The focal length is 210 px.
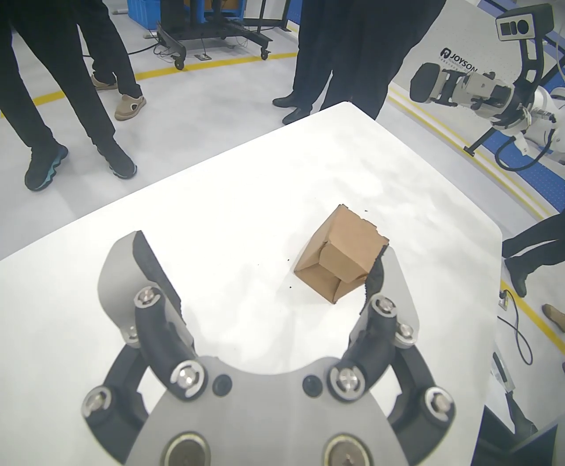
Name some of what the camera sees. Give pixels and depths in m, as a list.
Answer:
- carton (341, 259): 0.235 m

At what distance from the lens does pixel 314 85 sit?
4.581 ft

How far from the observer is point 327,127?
1.738ft

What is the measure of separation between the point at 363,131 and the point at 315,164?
25.6cm

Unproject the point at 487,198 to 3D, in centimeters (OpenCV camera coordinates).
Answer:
(203.9, -36.1, 185.7)

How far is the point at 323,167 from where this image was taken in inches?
17.44

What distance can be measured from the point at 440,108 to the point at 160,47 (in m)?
3.014

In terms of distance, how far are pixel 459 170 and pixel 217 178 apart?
261.0 centimetres

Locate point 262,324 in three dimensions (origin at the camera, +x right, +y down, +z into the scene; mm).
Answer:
(-9, 106, 255)

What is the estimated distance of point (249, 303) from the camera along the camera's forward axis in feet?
0.861

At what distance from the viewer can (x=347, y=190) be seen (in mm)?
430

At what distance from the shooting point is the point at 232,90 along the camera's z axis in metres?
1.653

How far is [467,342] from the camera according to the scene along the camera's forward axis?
1.098ft

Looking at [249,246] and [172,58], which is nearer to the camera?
[249,246]

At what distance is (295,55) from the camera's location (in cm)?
242.8

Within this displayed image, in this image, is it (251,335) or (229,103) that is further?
(229,103)

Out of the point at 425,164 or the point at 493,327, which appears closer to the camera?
the point at 493,327

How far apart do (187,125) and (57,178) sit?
2.435ft
